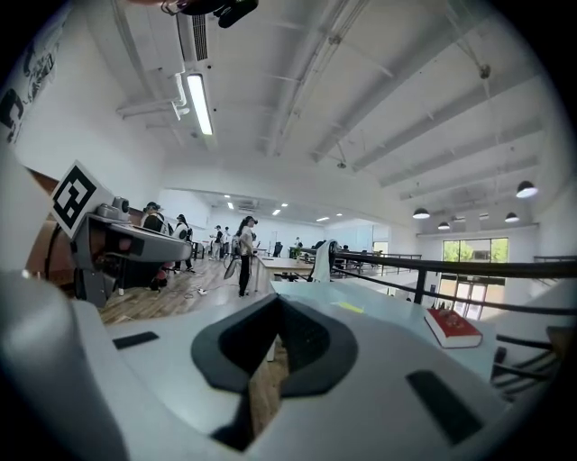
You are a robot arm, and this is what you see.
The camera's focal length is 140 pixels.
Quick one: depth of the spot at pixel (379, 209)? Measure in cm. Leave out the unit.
445.5
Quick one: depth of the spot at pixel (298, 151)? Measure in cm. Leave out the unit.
358.7
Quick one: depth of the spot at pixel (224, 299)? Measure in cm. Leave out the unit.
223.2
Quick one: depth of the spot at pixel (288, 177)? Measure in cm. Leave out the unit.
371.7
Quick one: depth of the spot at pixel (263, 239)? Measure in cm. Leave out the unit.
518.9
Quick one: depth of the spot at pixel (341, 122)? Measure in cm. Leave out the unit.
241.0
